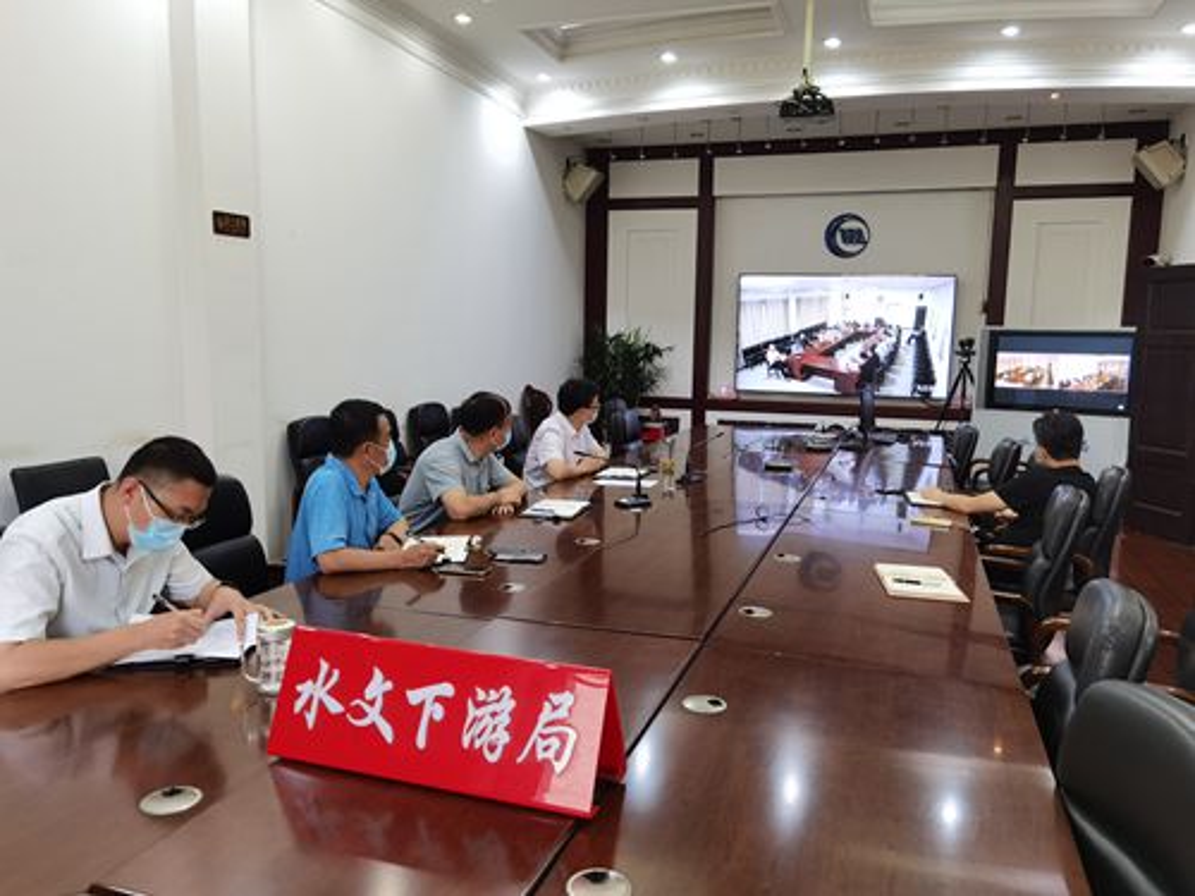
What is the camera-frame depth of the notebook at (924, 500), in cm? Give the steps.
Edges: (905, 496), (940, 502)
Real size across the line of sight ≈ 15.1 cm
Apparent size = sqrt((940 - 905)^2 + (502 - 496)^2) = 36 px
Focal length ≈ 930 px
Depth = focal length * real size / apparent size = 930 * 15.1 / 36 = 390.1 cm
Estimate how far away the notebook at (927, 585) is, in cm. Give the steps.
Edges: (874, 565), (968, 601)
Real size across the line of sight ≈ 28.9 cm
Apparent size = sqrt((968 - 874)^2 + (601 - 565)^2) = 101 px
Depth = focal length * real size / apparent size = 930 * 28.9 / 101 = 266.1 cm
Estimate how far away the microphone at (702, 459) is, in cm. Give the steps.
Edges: (712, 426), (687, 486)
Real size across the line of sight ≈ 30.3 cm
Apparent size = sqrt((712 - 687)^2 + (486 - 426)^2) = 65 px
Depth = focal length * real size / apparent size = 930 * 30.3 / 65 = 433.5 cm
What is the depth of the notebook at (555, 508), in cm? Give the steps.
Edges: (522, 510), (586, 510)
Real size across the line of sight ≈ 24.9 cm
Apparent size = 586 - 522 = 64 px
Depth = focal length * real size / apparent size = 930 * 24.9 / 64 = 361.8 cm
